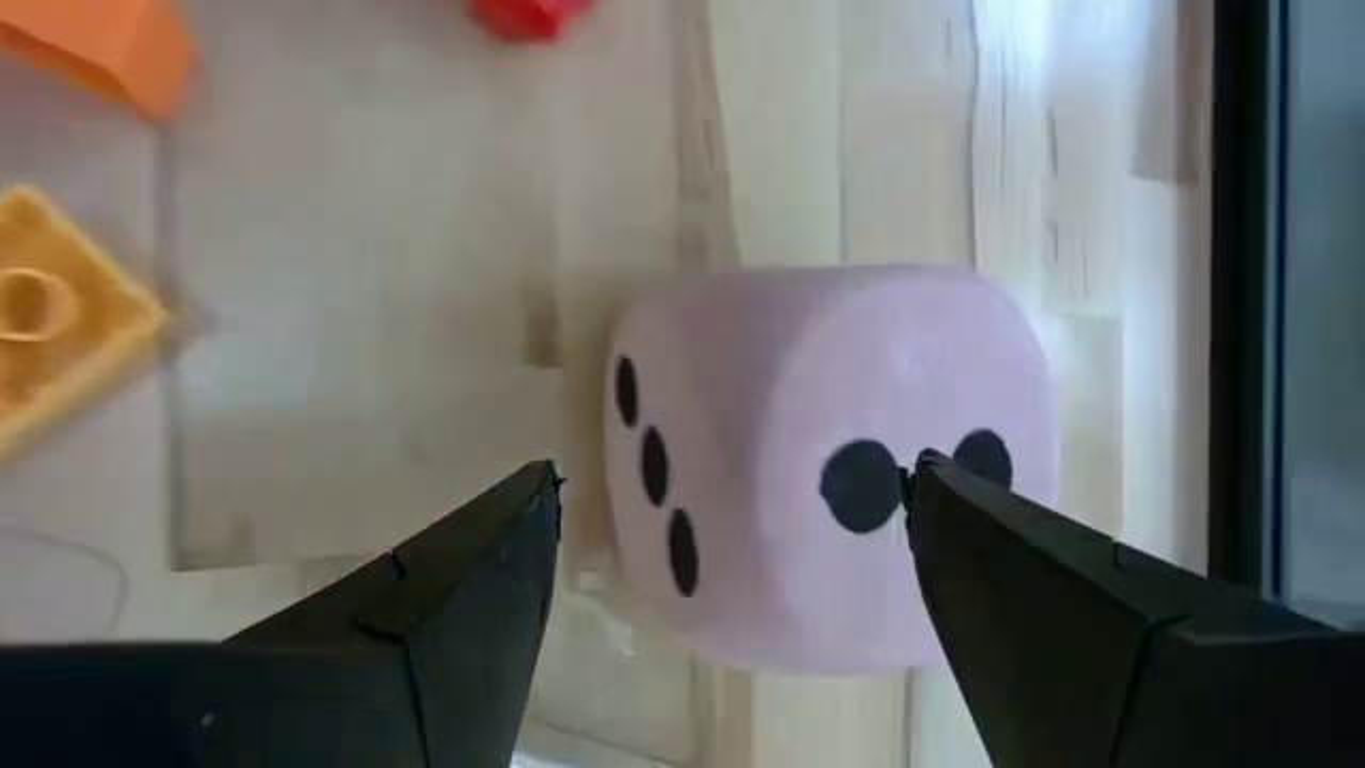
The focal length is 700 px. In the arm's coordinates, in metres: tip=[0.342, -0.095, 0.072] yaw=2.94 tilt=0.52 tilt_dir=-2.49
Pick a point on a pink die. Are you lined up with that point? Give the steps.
Pink die: at (794, 374)
Spot straight below the gripper: (699, 481)
Error right in the picture ≈ 0.011 m
Error up in the picture ≈ 0.019 m
Picture right, in the arm's axes = (cos(yaw), sin(yaw)) = (cos(2.94), sin(2.94)) = (-0.980, 0.200)
Picture up, in the arm's axes = (-sin(yaw), cos(yaw)) = (-0.200, -0.980)
Move = error right · picture right + error up · picture up = 0.011 · (-0.980, 0.200) + 0.019 · (-0.200, -0.980) = (-0.015, -0.016) m
Goal = tip + move = (0.342, -0.095) + (-0.015, -0.016) = (0.327, -0.111) m
Length of the move = √((-0.015)² + (-0.016)²) = 0.022 m
Lined up (within 0.02 m)? 0.022 ≥ 0.02, so no
